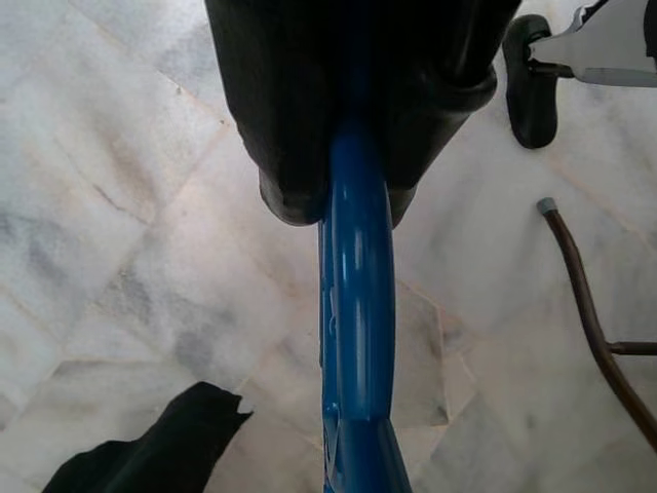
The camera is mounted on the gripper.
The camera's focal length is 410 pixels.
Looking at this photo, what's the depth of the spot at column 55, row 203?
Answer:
626 mm
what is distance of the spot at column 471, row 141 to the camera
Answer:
624 mm
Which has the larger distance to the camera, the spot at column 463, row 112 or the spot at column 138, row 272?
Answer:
the spot at column 138, row 272
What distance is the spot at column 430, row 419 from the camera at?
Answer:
687 mm
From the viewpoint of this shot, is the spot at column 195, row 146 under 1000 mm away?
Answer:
yes
